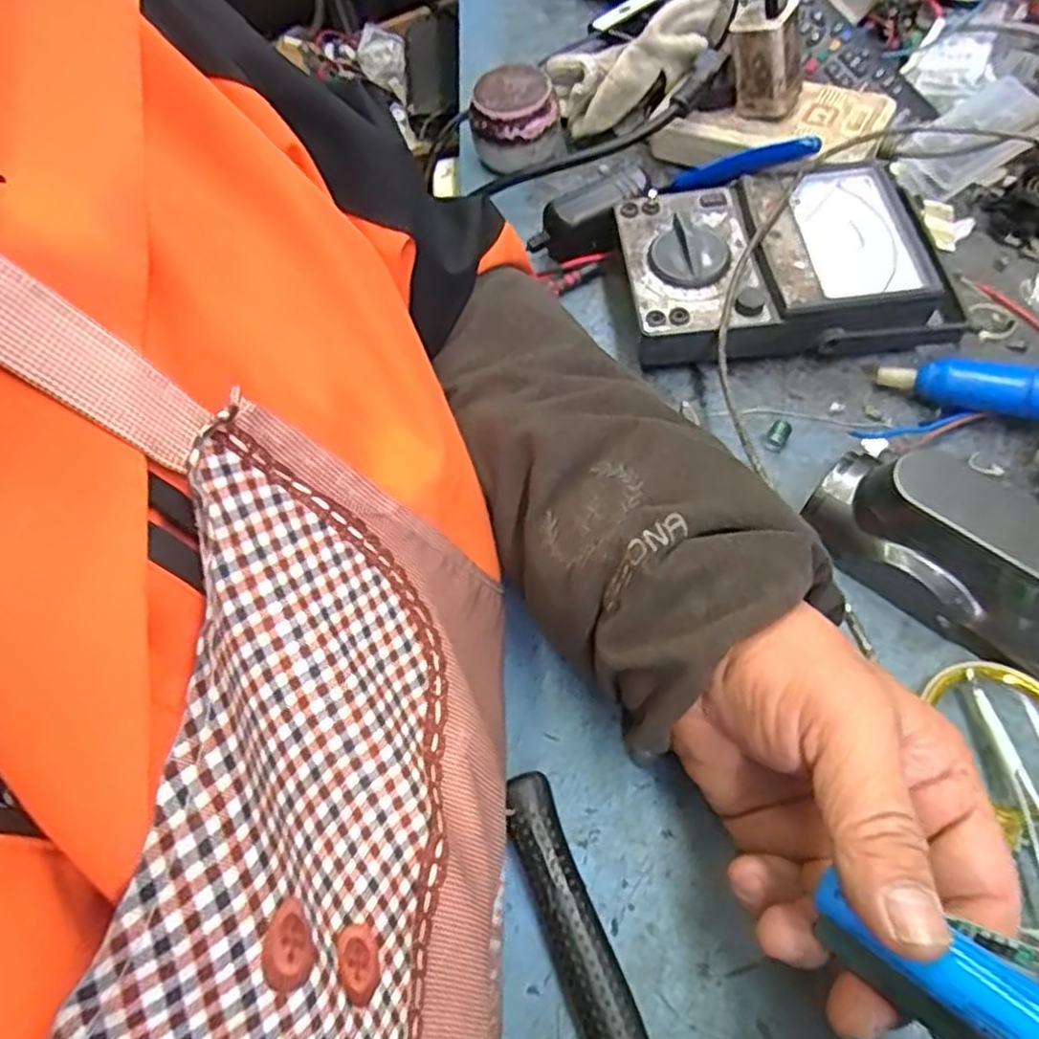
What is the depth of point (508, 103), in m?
0.51
